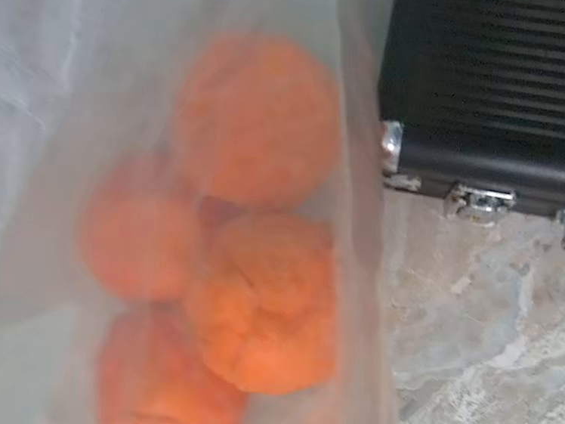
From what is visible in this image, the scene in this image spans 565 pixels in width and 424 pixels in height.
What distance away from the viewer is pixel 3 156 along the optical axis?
335 millimetres

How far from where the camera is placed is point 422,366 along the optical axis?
25.2 cm

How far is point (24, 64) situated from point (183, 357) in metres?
0.218

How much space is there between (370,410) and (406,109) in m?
0.141

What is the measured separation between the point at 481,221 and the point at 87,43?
0.851ft

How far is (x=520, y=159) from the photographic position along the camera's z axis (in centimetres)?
19.9

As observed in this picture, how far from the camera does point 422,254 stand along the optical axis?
0.260 meters

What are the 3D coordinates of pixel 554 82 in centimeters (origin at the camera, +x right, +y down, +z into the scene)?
(11.0, -4.8, 20.2)

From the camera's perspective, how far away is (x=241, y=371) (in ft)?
0.753

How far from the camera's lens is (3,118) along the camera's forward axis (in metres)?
0.340

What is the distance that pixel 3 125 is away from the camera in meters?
0.339

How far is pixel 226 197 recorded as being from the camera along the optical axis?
0.857 ft

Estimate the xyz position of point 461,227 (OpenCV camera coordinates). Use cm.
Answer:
(9.2, 0.8, 25.8)

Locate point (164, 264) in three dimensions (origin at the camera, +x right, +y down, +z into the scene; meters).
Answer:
(-0.060, 0.026, 0.262)

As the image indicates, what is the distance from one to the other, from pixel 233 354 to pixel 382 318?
8.0cm

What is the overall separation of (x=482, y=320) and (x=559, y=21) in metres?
0.132

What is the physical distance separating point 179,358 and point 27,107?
0.635 feet

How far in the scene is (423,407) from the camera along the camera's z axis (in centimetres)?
24.9
